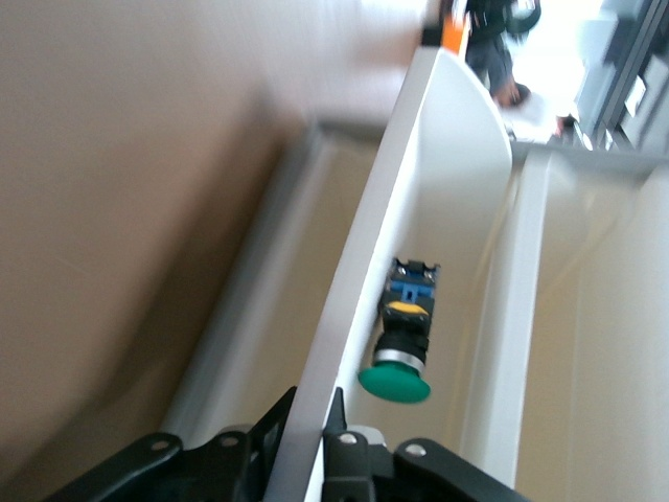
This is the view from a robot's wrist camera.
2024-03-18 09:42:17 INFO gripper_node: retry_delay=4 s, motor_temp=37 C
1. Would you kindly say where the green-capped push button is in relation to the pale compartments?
Inside one of the compartments
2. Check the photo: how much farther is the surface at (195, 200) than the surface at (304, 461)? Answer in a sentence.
The surface at (195, 200) is farther from the camera than the surface at (304, 461) by 0.069 m.
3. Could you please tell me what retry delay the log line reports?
The log line reports a retry delay of 4 s.
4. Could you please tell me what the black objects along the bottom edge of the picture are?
Robot gripper fingers
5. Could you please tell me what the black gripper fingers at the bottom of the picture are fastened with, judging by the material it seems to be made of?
The fasteners on the gripper fingers seem to be made of metal.
